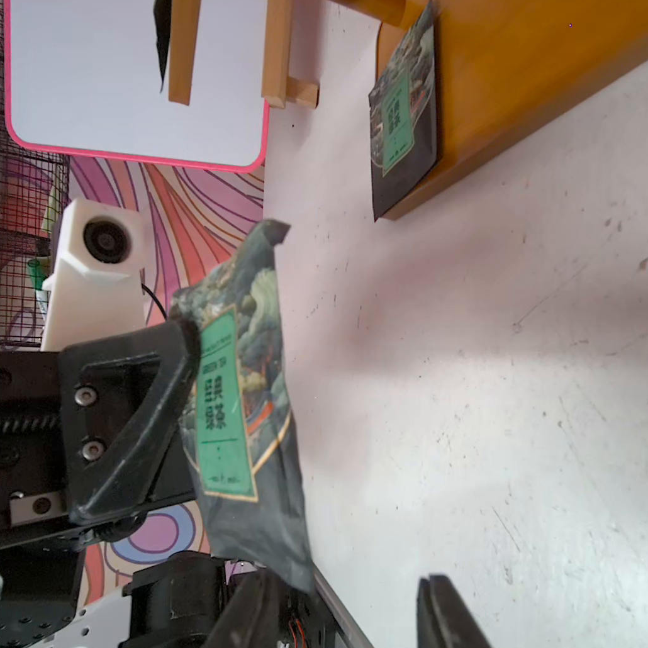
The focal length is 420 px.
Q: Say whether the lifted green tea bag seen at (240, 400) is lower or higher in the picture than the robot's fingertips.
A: higher
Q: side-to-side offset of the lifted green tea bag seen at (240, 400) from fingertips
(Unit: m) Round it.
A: left: 0.03
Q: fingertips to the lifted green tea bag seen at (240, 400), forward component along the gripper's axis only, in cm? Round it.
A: 4
